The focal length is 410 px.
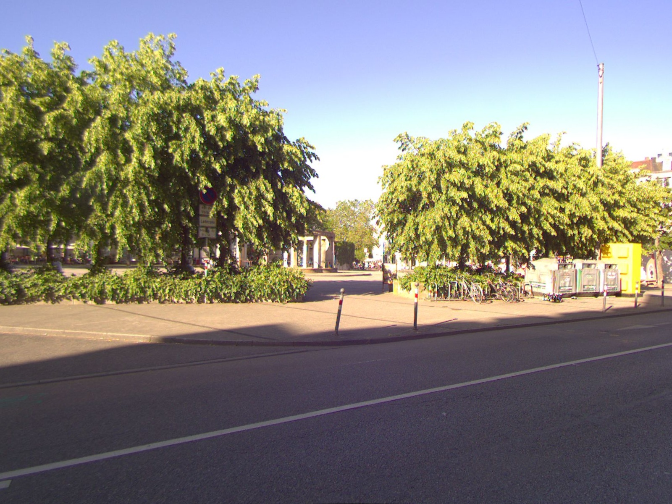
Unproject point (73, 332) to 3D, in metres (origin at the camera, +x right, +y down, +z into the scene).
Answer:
(-5.31, 1.58, 8.70)

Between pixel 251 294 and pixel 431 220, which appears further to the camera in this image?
pixel 431 220

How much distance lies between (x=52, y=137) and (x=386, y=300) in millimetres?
11327

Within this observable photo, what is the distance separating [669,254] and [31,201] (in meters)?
45.0

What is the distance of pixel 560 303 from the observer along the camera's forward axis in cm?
1448

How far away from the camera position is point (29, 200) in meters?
13.8

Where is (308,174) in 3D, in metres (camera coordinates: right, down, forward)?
(-1.00, -2.71, 15.22)

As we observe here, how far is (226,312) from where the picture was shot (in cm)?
1114

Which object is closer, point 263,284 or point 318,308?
point 318,308

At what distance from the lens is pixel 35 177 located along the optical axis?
11.9 meters

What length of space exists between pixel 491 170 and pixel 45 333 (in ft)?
49.4

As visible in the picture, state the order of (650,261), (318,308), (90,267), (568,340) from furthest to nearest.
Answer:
(650,261), (90,267), (318,308), (568,340)

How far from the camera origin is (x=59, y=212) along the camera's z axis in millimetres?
12263

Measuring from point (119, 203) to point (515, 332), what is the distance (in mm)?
10985

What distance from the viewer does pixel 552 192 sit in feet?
59.1

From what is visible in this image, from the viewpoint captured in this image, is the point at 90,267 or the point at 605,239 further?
the point at 605,239

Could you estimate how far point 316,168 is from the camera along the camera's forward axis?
49.4 feet

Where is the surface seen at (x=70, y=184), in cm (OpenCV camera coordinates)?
(-784, -192, 1275)

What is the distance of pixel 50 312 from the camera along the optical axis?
10.7 m

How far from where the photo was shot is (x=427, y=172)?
15179mm

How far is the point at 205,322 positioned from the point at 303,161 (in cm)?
749

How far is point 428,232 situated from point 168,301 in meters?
9.30

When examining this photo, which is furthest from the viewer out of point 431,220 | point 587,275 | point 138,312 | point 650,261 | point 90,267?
point 650,261
